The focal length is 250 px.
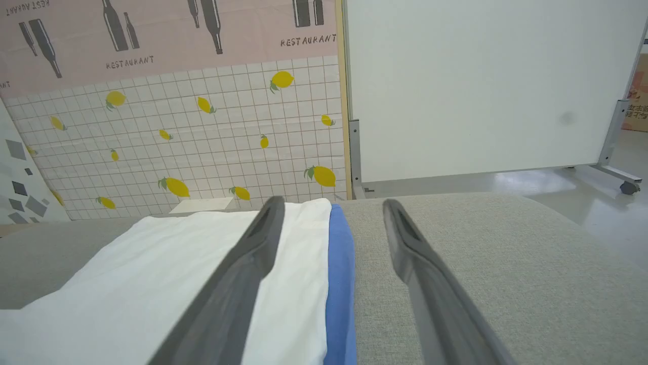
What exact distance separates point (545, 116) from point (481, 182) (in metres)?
0.351

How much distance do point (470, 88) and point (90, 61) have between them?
1.342 meters

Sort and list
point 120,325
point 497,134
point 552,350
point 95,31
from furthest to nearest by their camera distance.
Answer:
point 497,134 > point 95,31 > point 120,325 > point 552,350

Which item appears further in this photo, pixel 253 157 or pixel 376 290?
pixel 253 157

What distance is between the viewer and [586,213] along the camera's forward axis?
0.888 m

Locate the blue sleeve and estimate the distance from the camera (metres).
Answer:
[339, 263], 0.284 metres

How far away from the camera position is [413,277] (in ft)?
0.254

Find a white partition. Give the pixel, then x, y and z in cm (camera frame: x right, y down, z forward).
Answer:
[481,86], at (59.8, -35.9, 92.6)

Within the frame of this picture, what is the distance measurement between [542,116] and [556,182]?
34.1 centimetres

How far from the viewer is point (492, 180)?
44.23 inches

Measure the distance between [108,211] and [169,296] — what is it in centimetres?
109.7

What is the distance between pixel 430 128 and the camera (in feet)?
3.288

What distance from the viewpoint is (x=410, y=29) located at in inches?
33.69

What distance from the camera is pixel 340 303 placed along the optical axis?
0.764 ft

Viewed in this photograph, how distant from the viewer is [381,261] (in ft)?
0.945

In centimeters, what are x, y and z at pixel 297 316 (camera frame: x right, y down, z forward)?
(-2.3, 12.3, 22.6)

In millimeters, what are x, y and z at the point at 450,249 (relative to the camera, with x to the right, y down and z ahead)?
(155, 82, 302)

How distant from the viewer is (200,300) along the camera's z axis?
0.201ft

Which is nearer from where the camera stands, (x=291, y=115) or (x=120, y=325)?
(x=120, y=325)
